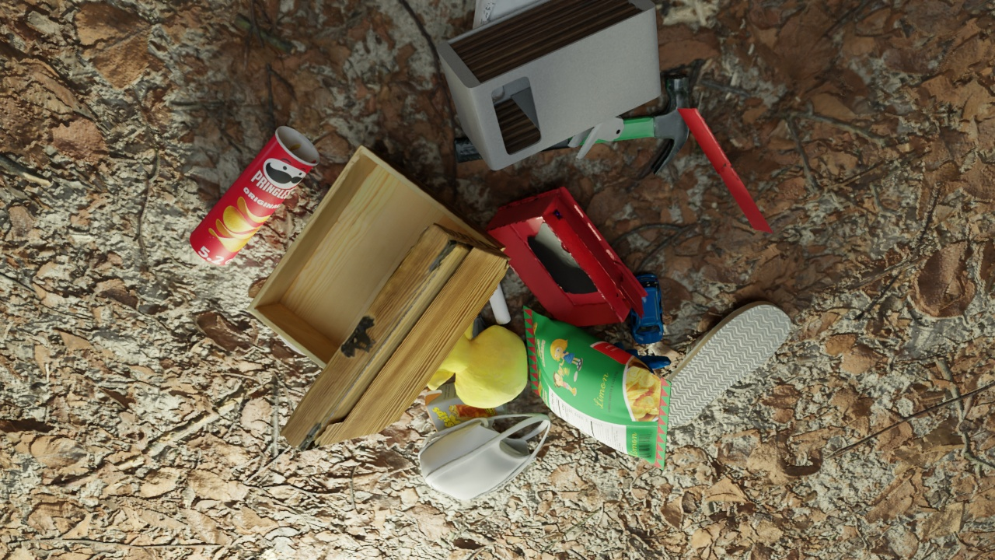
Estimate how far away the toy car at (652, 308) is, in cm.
110.1
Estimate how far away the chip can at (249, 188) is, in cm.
100.6
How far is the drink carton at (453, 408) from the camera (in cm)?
119.3
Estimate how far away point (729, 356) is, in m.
1.116
